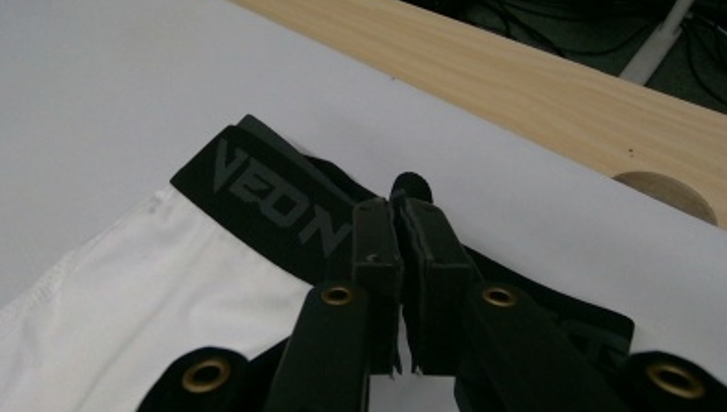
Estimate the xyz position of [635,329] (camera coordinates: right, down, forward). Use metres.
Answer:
(0.095, 0.043, 0.142)

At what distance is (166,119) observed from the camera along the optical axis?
23.4 cm

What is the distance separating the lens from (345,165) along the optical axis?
0.203 metres

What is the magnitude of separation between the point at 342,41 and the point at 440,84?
8.7cm

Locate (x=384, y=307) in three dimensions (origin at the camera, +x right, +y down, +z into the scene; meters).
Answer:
(0.004, 0.020, 0.081)

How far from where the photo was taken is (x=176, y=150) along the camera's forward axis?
21.7 centimetres

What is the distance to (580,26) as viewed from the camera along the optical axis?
1303 millimetres

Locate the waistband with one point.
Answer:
(268, 202)

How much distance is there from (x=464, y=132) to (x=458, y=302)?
0.146 meters

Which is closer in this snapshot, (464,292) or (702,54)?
(464,292)

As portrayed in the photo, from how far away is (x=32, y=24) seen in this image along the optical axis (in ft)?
1.049

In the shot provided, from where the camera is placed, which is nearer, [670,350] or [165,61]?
[670,350]

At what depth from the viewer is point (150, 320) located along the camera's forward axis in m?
0.161

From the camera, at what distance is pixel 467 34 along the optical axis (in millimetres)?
289

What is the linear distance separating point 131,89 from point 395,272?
25.1cm

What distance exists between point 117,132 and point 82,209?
55 mm

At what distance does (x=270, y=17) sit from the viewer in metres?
0.328

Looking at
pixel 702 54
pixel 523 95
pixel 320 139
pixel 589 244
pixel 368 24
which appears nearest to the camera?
pixel 589 244
